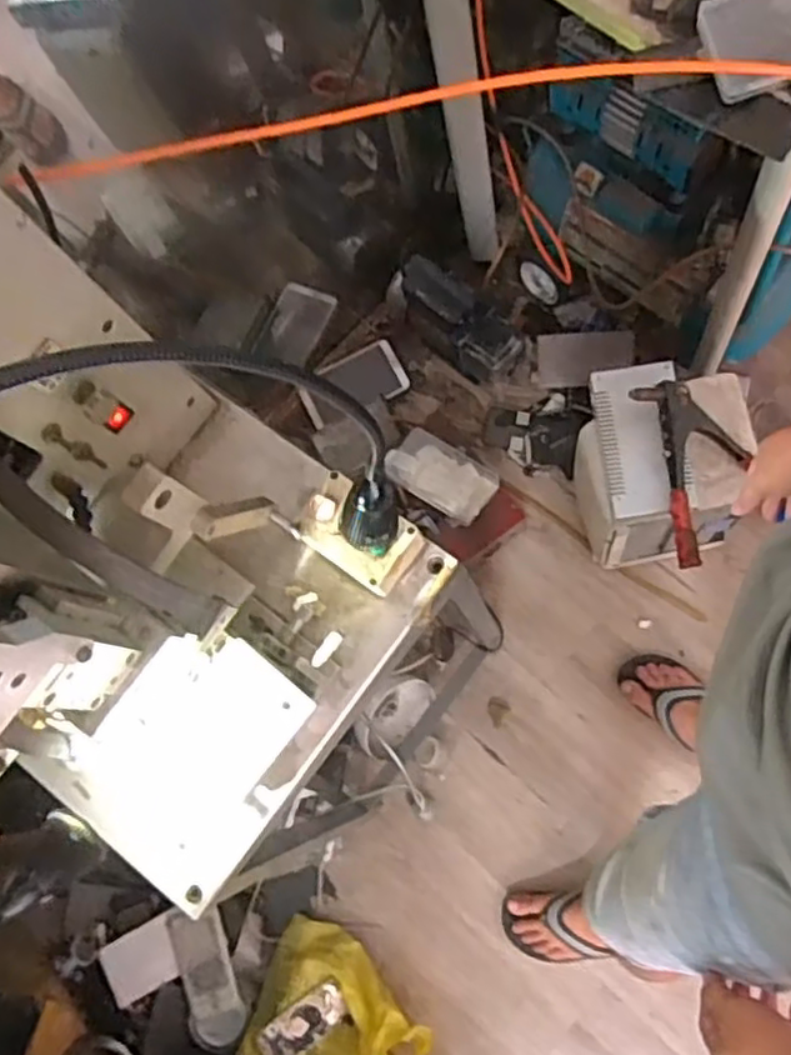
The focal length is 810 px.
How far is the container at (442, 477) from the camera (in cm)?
137.1
